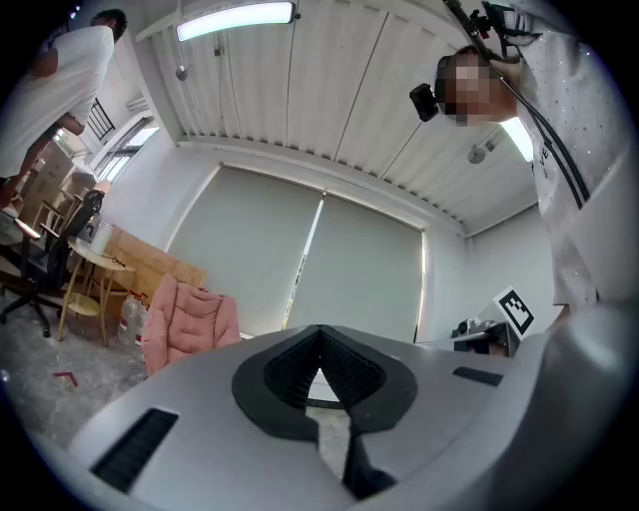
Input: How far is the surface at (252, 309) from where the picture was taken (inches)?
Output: In camera coordinates, the surface at (252, 309) has a depth of 57.4 in.
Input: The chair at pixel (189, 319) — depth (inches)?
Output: The range from the camera to the chair at pixel (189, 319) is 33.0 in.
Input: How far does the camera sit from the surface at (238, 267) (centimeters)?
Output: From where the picture was taken, the surface at (238, 267) is about 156.7 cm away.
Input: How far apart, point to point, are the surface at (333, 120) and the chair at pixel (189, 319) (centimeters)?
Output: The surface at (333, 120) and the chair at pixel (189, 319) are 235.9 cm apart.
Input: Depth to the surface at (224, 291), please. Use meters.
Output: The estimated depth of the surface at (224, 291) from the camera is 1.461 m.
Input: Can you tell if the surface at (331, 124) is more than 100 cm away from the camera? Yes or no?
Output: yes
